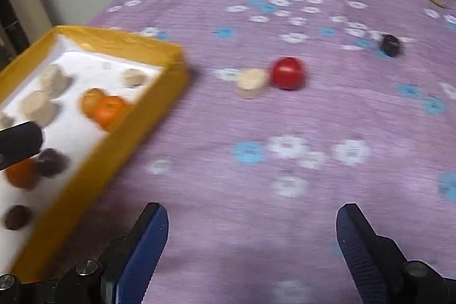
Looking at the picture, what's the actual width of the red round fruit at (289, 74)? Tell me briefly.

Somewhere near 3.0 centimetres.

